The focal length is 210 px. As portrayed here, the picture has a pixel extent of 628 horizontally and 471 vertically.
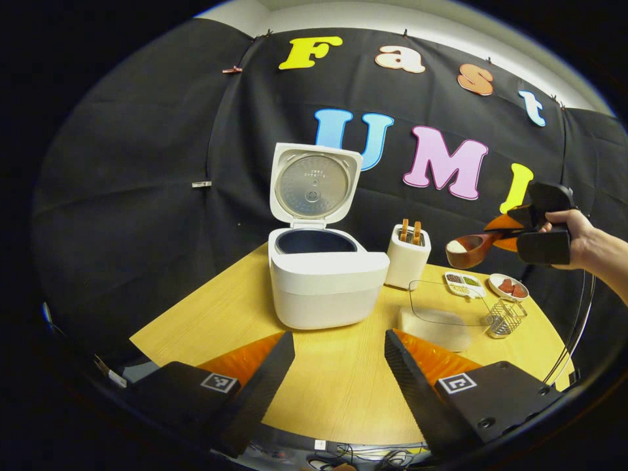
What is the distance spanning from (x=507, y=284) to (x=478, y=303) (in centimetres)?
24.1

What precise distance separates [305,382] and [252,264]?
1.520ft

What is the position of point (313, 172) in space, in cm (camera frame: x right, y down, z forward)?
(-0.5, -18.8, 52.6)

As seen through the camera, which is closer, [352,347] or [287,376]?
[287,376]

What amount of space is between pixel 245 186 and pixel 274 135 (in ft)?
0.945

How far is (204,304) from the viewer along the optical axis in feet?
1.453

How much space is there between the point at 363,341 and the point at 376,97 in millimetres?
961

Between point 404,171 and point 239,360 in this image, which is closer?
point 239,360

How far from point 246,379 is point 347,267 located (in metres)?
0.280

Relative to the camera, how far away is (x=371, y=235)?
2.808 ft

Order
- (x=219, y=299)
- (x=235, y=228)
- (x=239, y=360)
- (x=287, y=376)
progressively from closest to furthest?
(x=239, y=360)
(x=287, y=376)
(x=219, y=299)
(x=235, y=228)

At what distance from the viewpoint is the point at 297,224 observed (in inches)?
23.76

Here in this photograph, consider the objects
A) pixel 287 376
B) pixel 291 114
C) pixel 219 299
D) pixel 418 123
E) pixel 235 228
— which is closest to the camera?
pixel 287 376

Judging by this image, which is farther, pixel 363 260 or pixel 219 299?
pixel 219 299

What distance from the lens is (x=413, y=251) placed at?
527 mm

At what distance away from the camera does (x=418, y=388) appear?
6.6cm

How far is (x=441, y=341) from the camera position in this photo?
325 millimetres

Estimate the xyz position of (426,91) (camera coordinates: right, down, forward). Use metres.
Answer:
(0.442, -0.692, 0.575)

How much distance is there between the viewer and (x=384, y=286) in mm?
601

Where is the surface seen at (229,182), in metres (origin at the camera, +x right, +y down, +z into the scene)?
(-0.399, -0.278, 0.900)

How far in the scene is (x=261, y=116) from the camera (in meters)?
0.773

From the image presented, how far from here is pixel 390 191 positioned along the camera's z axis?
78.4 cm

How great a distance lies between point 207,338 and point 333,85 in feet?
3.507
